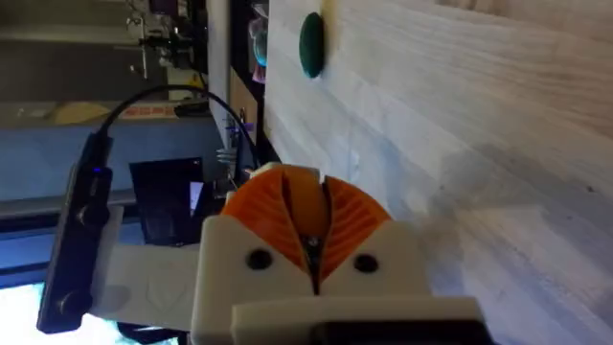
(1) Need depth of the spot at [417, 279] from the camera. In cm, please.
Solution: 13.6
(2) Which is further into the scene, the spot at [302, 222] or the spot at [533, 73]?
Solution: spot at [533, 73]
(3) For this image, is the camera closer to the spot at [78, 89] or not, when compared with the spot at [550, 192]? Write 1 for yes and 0 for no.
Solution: 0
